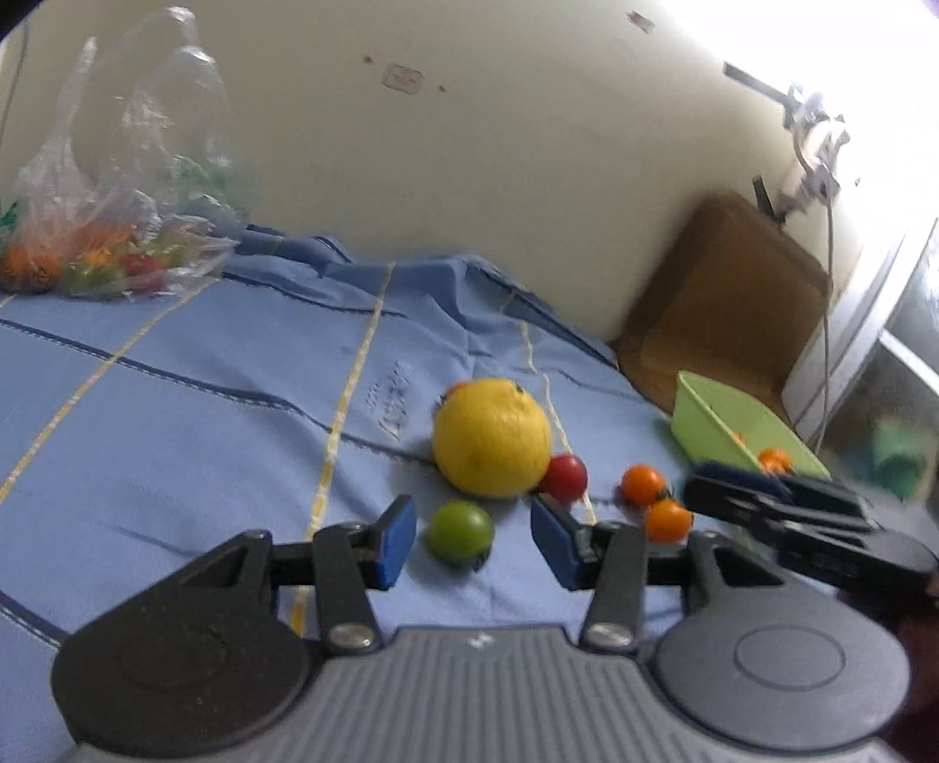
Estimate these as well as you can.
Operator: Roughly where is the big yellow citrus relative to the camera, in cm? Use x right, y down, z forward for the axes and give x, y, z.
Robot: (0.6, 2.0, 21.2)
